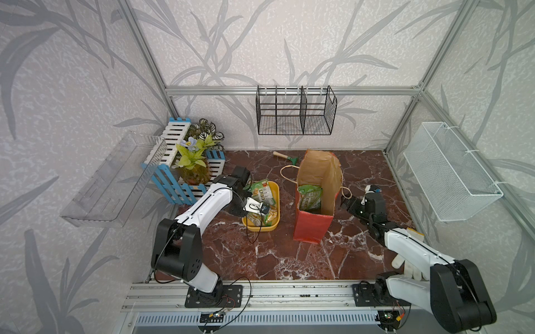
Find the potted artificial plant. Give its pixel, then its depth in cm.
(193, 161), 85.1 cm
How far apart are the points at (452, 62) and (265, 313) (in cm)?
119.2
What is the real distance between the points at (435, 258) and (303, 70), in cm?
82.3
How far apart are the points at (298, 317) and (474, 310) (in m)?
0.50
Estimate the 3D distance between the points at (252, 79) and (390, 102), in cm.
69.6
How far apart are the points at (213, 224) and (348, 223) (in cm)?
61.7
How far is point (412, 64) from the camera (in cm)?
89.4
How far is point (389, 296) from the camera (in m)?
0.64
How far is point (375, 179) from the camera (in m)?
1.10
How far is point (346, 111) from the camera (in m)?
1.08
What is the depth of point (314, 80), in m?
0.96
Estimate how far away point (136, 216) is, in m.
0.82
